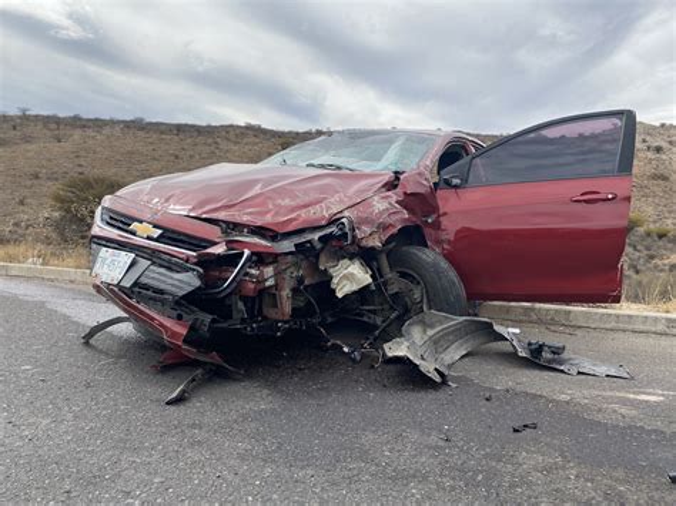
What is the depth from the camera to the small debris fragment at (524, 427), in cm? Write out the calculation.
Edges: (512, 430), (537, 424)
Physical size parallel to the image plane: about 13.2 cm
Size in pixels = sqrt((537 - 512)^2 + (430 - 424)^2) = 26 px
Focal length: about 540 px
Depth = focal length * physical size / size in pixels = 540 * 13.2 / 26 = 274.2 cm
